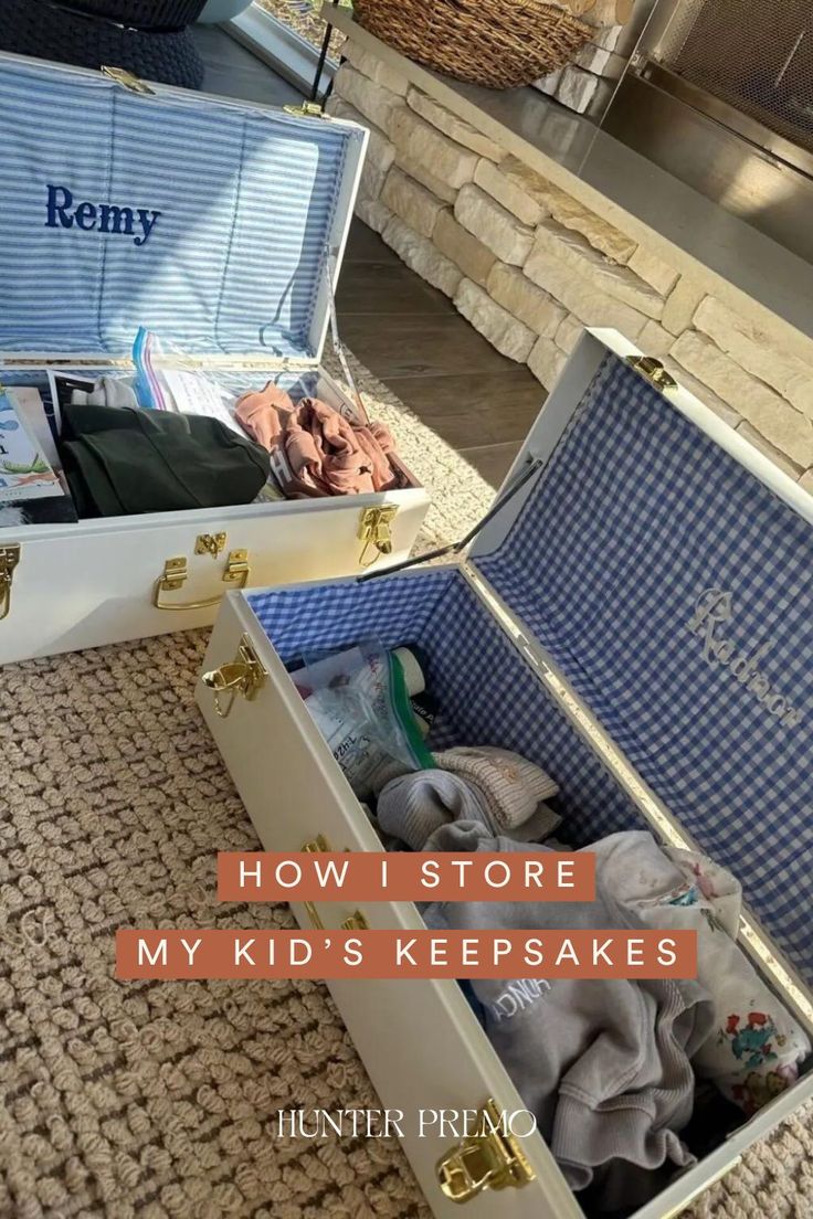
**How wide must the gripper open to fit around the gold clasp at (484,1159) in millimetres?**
Something like 40 mm.

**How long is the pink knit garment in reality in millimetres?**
It comes to about 171 mm.

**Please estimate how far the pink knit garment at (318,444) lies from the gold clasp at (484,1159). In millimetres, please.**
I'd say 664 mm.

